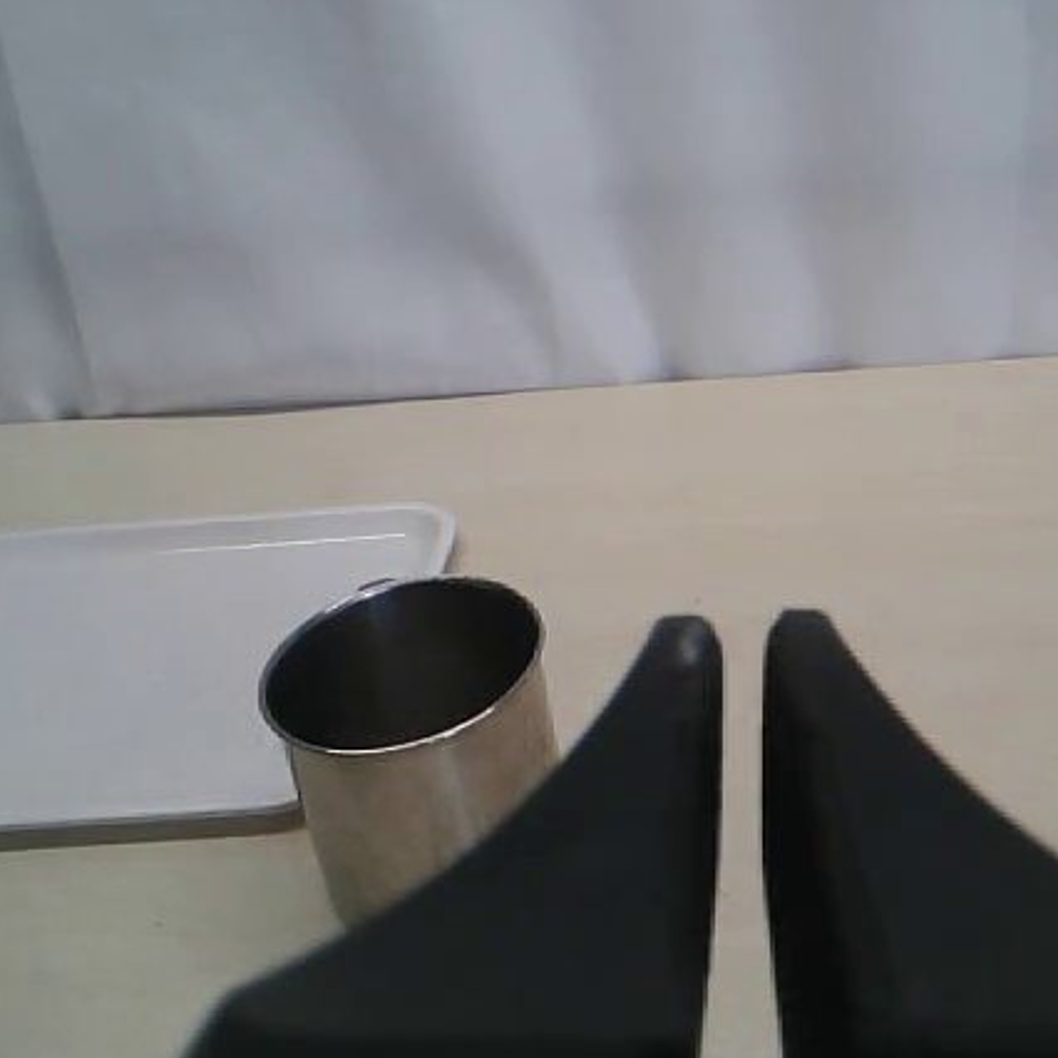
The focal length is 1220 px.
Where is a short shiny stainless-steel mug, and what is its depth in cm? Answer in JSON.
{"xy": [408, 696], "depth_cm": 40.9}
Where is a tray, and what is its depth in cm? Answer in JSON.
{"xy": [88, 659], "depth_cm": 51.6}
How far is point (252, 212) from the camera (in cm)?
68.8
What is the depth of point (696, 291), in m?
0.70
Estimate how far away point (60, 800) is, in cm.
43.8
